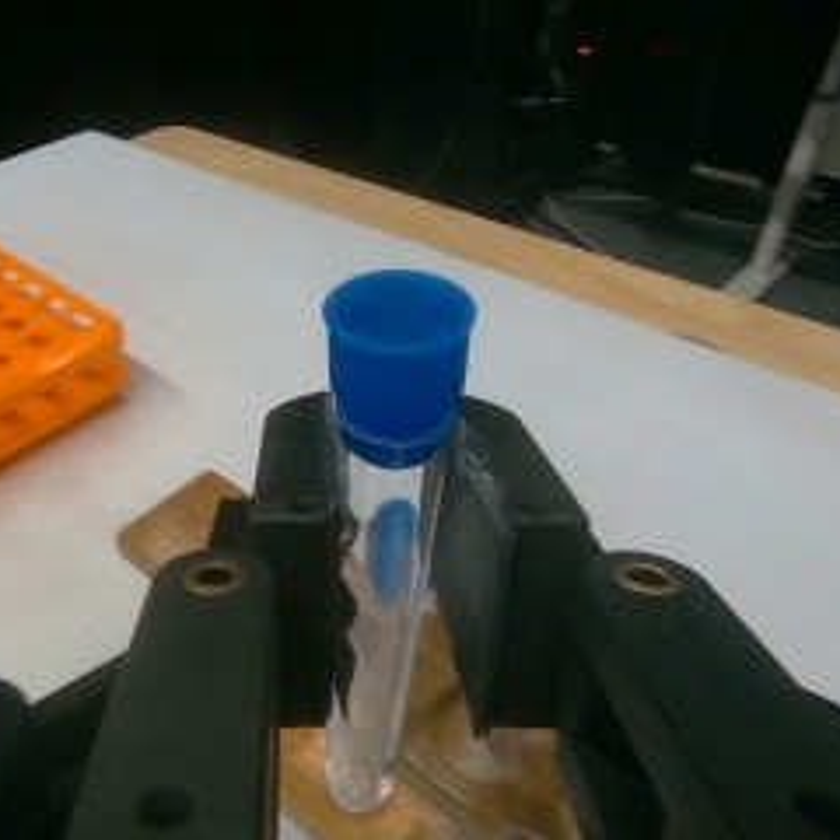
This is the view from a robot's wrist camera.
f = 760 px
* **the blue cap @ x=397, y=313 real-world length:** 0.8 in
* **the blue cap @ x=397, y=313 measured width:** 0.5 in
